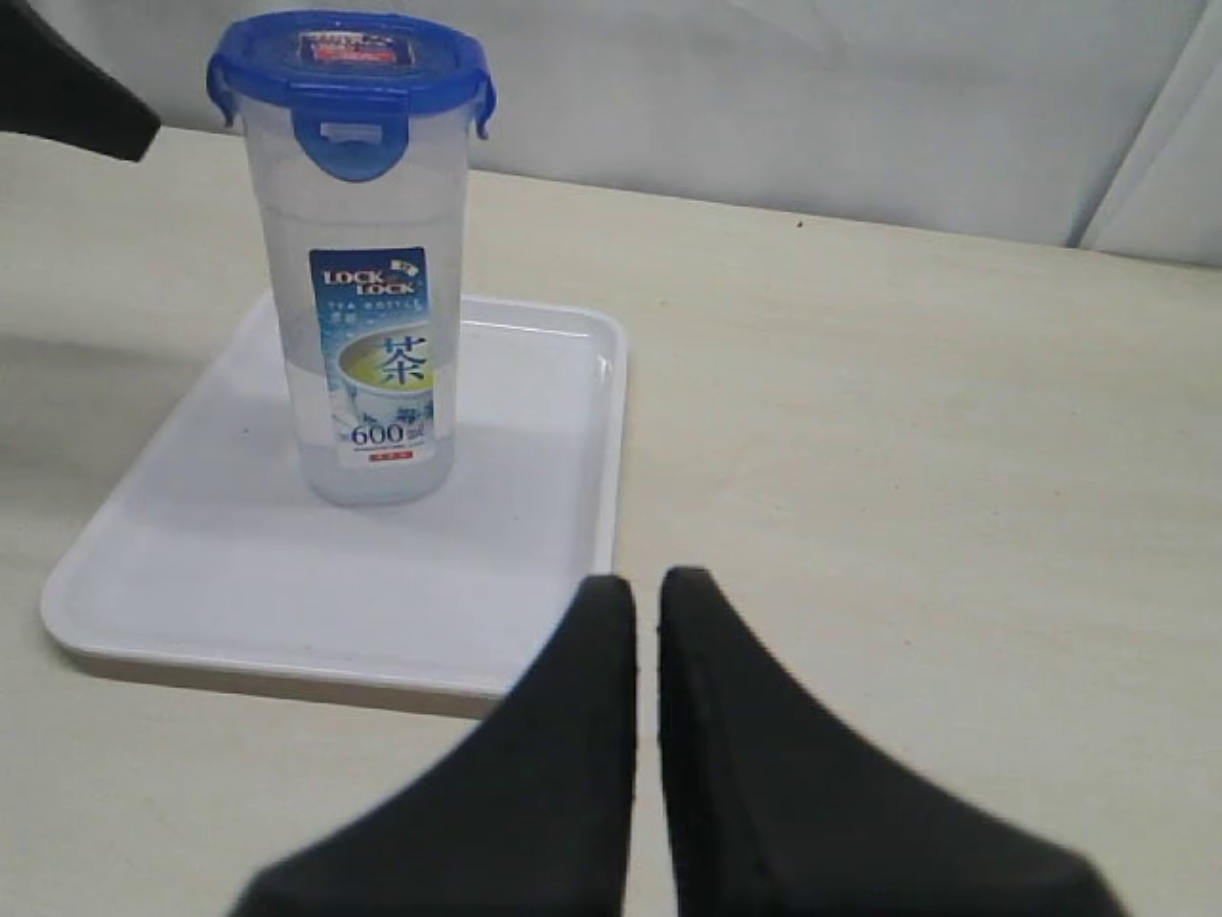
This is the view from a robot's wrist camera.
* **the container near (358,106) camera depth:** 27 cm
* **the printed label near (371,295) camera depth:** 32 cm
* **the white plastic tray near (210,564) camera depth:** 36 cm
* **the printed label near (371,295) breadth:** 4 cm
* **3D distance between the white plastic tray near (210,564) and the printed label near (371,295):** 13 cm
